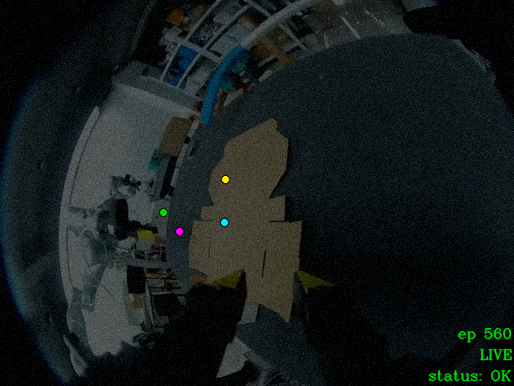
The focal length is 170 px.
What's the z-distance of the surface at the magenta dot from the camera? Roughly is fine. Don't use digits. sixty centimetres
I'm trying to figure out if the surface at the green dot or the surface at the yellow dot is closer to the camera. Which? the surface at the yellow dot
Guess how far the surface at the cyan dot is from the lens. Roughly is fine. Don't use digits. thirty-seven centimetres
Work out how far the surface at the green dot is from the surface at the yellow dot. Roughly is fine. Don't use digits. two hundred sixty-six centimetres
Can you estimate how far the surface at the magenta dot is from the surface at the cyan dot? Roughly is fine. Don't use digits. thirty-five centimetres
